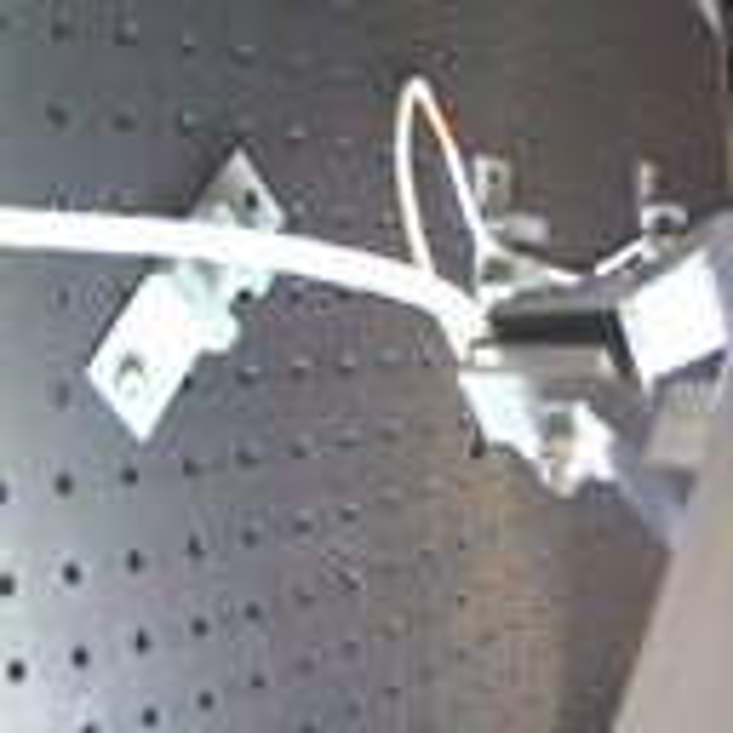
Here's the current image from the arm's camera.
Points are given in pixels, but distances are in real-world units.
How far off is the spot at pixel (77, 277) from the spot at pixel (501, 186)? about 22.9 cm
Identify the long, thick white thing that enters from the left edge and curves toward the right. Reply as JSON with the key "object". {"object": "cable"}
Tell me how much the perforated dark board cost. I can't tell its price from the photo.
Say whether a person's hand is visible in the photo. No, there is no hand in view.
